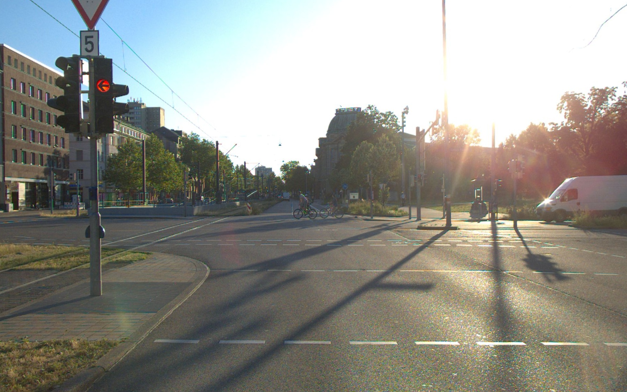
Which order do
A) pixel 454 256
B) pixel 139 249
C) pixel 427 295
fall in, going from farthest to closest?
pixel 139 249 > pixel 454 256 > pixel 427 295

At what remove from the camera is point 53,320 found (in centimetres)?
693

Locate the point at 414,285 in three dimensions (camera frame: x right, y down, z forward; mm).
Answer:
(1782, 1503, 9876)

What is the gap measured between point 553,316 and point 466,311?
3.59 ft

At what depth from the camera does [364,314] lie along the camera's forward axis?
24.2 ft

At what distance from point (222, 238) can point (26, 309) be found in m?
13.2

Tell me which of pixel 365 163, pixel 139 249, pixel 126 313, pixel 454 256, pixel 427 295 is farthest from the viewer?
pixel 365 163

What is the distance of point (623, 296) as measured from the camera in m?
8.96

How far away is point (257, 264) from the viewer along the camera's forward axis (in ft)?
41.6

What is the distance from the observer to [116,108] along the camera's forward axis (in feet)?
28.0

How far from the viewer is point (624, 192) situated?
114 ft

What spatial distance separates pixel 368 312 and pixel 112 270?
21.0 ft

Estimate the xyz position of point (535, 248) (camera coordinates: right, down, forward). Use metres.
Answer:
(6.83, 1.54, 17.32)

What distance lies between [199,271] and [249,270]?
1.03m

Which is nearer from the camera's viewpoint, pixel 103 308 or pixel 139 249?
pixel 103 308

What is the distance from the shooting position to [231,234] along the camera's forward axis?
22.5 metres

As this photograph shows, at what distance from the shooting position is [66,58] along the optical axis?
27.8 feet

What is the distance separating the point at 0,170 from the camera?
71.9 m

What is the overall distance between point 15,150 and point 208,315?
7891 centimetres

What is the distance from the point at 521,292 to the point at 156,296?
230 inches

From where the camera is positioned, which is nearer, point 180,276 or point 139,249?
point 180,276

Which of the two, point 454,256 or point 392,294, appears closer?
point 392,294

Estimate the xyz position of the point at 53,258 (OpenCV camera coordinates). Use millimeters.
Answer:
(-6791, 1554, 14634)
